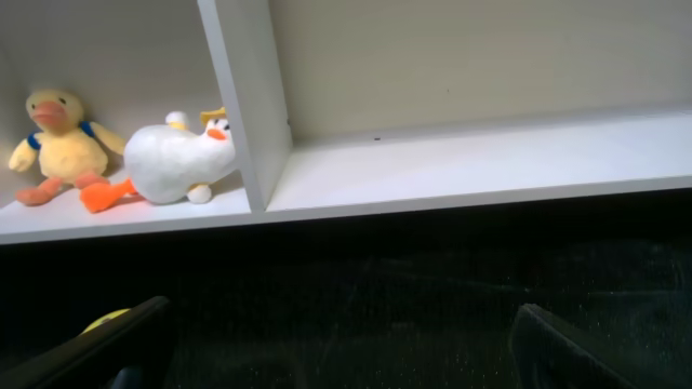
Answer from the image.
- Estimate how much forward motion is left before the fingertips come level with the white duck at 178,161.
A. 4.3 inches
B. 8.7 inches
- B
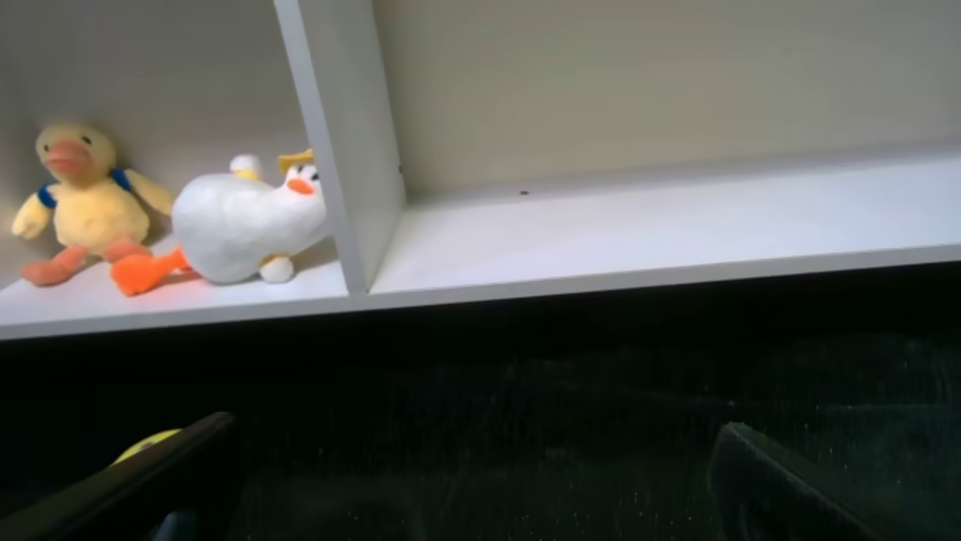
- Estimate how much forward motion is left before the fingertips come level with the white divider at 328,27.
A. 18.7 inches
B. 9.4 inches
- B
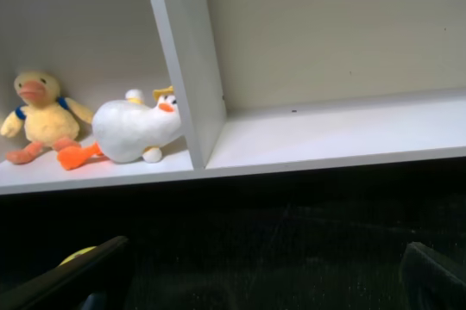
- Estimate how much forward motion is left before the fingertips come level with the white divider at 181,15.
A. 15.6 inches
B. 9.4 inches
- B
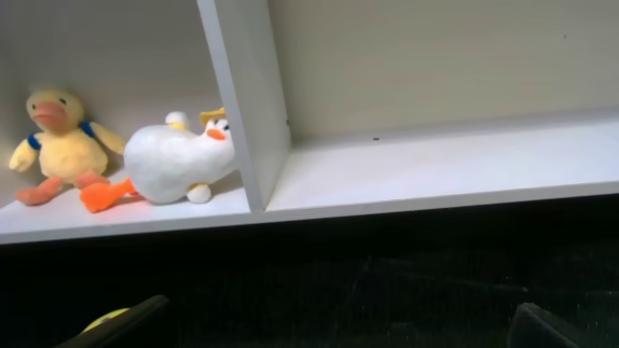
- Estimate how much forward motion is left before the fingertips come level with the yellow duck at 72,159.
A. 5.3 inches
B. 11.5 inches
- B
